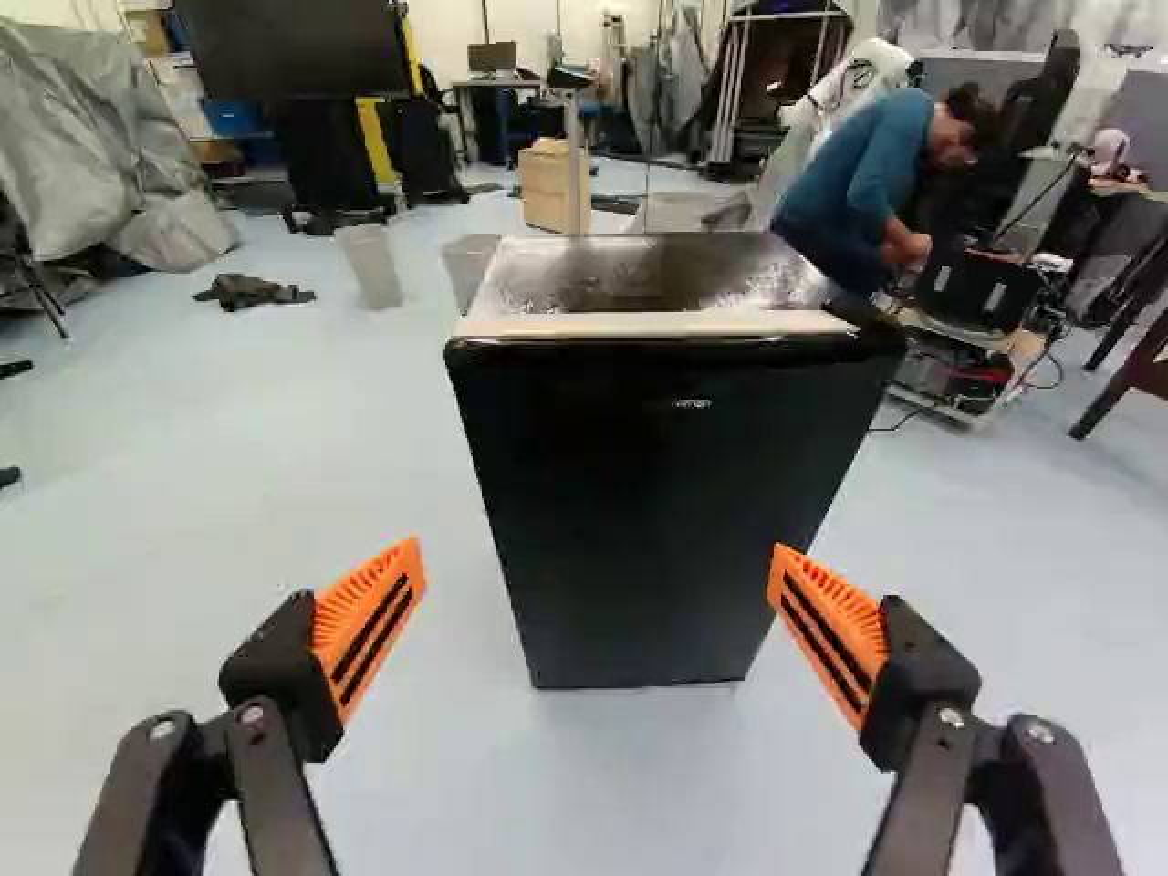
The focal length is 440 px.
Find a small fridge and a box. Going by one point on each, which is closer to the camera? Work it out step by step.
Small fridge: at (670, 393), depth ≈ 44.8 cm
Box: at (544, 159), depth ≈ 310.9 cm
Compare the depths: 44.8 < 310.9
Closer: small fridge
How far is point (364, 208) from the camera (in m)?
3.811
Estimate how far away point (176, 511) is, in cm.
129.9
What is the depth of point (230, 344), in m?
2.173
